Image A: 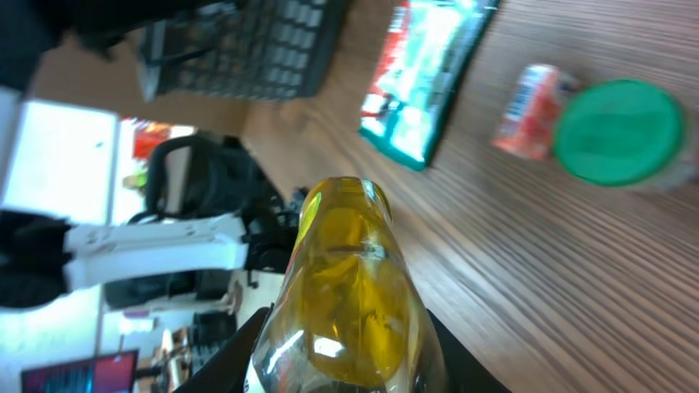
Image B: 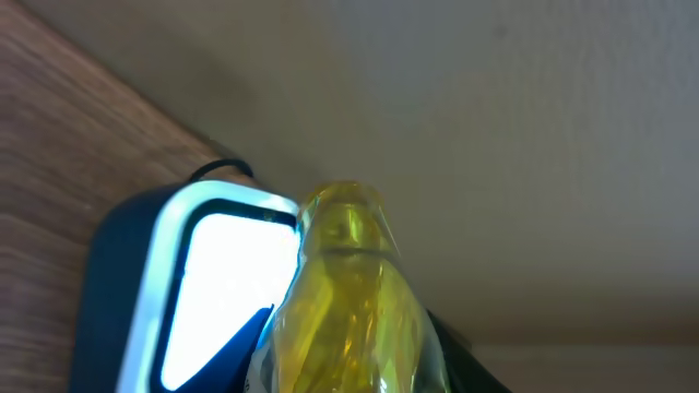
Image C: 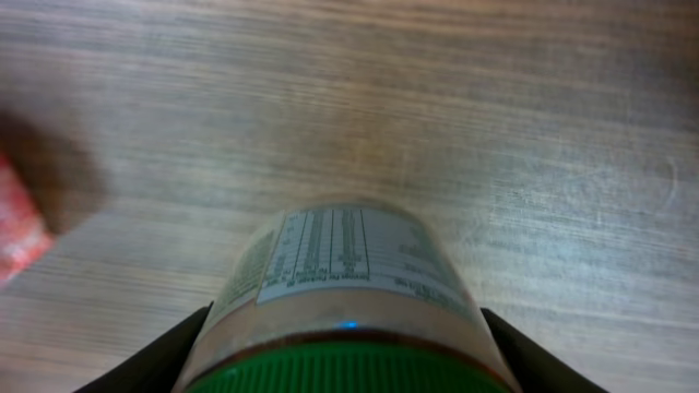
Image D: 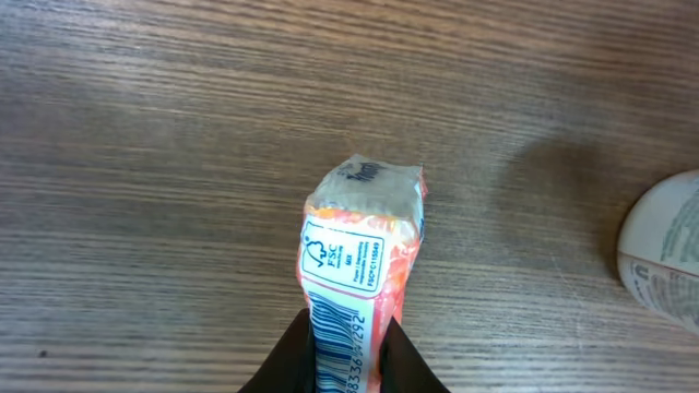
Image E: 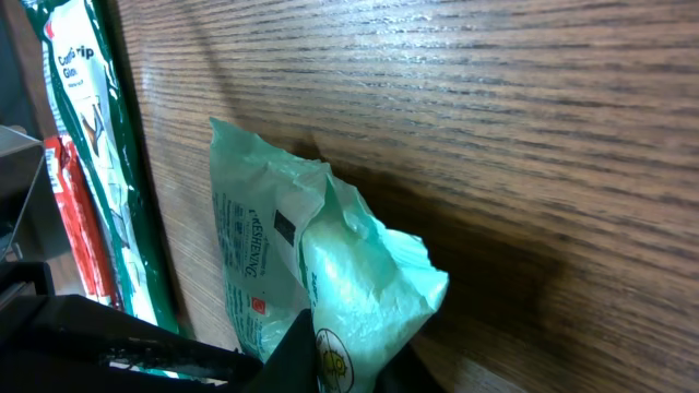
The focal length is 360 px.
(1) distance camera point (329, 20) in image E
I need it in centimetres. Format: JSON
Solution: {"value_cm": 9.0}
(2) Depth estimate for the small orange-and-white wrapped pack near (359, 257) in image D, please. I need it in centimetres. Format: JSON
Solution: {"value_cm": 7.6}
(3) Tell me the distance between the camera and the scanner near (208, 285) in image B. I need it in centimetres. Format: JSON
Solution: {"value_cm": 15.5}
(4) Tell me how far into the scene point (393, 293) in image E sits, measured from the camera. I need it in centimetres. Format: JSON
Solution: {"value_cm": 6.8}
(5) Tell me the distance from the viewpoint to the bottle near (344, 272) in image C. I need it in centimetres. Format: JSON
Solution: {"value_cm": 7.2}
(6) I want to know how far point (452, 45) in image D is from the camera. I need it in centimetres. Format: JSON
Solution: {"value_cm": 13.4}
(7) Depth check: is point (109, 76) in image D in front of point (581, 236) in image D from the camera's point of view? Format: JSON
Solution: {"value": true}
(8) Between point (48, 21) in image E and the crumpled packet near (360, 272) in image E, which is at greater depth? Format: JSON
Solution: {"value": "point (48, 21) in image E"}
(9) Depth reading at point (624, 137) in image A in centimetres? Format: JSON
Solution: {"value_cm": 21.1}
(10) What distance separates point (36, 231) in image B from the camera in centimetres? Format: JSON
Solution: {"value_cm": 16.8}
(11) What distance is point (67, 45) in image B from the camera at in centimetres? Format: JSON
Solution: {"value_cm": 19.5}
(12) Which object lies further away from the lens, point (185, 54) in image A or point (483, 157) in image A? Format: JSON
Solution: {"value": "point (185, 54) in image A"}
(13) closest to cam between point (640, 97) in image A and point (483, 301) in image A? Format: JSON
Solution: {"value": "point (640, 97) in image A"}
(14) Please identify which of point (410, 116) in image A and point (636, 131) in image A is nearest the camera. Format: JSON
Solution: {"value": "point (636, 131) in image A"}
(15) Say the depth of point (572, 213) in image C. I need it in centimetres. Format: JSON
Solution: {"value_cm": 14.5}
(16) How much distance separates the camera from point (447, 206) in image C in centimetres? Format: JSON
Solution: {"value_cm": 14.8}
